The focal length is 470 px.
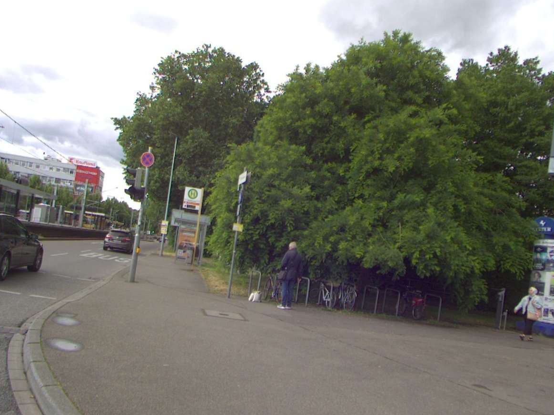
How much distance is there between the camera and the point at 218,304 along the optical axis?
1140 cm

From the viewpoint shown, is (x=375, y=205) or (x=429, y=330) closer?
(x=429, y=330)

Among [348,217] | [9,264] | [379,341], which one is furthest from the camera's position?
[348,217]

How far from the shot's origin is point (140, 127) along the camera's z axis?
47.1 metres

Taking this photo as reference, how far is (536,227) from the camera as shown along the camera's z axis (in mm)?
17420

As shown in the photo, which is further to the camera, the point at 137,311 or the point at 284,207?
the point at 284,207

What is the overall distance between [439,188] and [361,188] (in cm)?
240

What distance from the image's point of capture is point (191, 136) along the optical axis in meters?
43.3

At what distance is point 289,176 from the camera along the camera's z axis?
1676cm

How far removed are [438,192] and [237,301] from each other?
7472 mm

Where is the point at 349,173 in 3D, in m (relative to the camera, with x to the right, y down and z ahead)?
(2.53, -1.12, 16.74)

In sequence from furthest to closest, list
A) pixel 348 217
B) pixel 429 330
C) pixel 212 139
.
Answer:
1. pixel 212 139
2. pixel 348 217
3. pixel 429 330

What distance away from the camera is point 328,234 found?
14.4 meters

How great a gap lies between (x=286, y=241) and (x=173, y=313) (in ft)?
21.3

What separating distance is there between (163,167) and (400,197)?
35017 mm

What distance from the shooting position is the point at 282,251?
50.7 feet

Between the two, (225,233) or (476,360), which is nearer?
(476,360)

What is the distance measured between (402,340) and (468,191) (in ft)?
23.4

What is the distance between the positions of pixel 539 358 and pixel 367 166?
7.44 metres

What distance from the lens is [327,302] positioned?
1570 cm

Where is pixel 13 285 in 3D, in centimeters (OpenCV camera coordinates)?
(-582, 165, 1005)

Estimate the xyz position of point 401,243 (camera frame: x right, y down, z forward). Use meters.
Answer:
(3.54, 1.00, 13.53)

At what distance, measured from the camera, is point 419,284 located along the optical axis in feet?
88.3
